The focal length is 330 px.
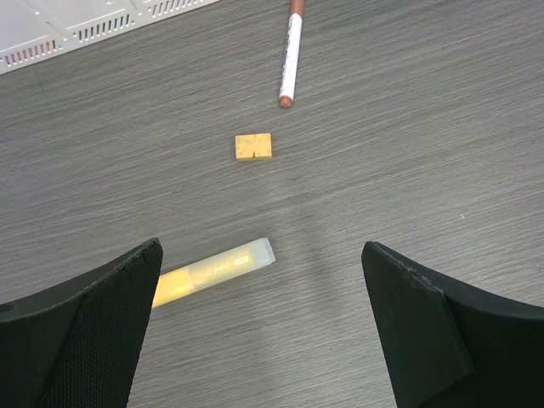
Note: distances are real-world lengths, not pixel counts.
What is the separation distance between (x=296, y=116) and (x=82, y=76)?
0.227 m

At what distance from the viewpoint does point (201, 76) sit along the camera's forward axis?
0.330 meters

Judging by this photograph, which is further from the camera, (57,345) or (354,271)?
(354,271)

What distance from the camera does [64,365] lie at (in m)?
0.076

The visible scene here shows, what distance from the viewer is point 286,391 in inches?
10.81

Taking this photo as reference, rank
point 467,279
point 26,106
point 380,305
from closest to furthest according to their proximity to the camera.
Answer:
point 380,305
point 467,279
point 26,106

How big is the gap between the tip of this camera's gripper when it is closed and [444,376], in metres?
0.084

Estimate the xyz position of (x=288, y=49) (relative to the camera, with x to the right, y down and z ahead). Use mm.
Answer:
(15, -149, 317)

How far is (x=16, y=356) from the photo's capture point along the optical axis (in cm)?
6.1

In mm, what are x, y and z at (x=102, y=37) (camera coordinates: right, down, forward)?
(-178, -175, 344)

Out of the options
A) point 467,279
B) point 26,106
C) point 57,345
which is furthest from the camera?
point 26,106

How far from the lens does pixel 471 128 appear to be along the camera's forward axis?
29.7 cm

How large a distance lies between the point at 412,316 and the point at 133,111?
0.318m

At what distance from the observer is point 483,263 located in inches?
10.89

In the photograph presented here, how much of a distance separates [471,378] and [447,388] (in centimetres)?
1.2

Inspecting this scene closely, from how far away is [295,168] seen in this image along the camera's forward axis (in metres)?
0.306

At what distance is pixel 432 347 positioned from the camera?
0.296 ft

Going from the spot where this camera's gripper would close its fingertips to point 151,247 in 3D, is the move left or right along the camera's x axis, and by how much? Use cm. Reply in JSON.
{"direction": "left", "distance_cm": 4.6}

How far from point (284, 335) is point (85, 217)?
216mm

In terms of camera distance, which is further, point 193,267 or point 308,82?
point 308,82

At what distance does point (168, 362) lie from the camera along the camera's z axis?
0.287 metres

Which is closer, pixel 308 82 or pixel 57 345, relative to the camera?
pixel 57 345

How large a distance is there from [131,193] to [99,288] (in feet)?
0.794

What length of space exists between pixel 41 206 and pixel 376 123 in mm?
331

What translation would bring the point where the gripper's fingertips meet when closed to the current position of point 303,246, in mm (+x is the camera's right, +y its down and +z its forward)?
(30, 17, 144)

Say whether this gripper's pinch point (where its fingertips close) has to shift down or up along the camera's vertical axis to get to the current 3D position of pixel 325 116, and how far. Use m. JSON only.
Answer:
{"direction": "up", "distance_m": 0.102}

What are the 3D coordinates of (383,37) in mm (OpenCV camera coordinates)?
(107, -162, 319)
